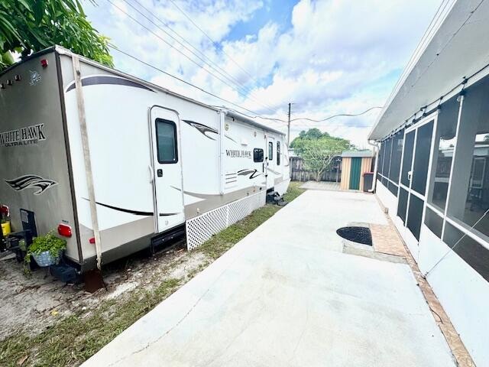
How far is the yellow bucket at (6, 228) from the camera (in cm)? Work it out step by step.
Edges: (5, 221), (7, 235)
True size ≈ 21.7 cm
Size in pixels = √((7 - 5)² + (235 - 221)²) = 14 px
Focal length ≈ 210 px
Depth = focal length · true size / size in pixels = 210 · 21.7 / 14 = 325.5 cm
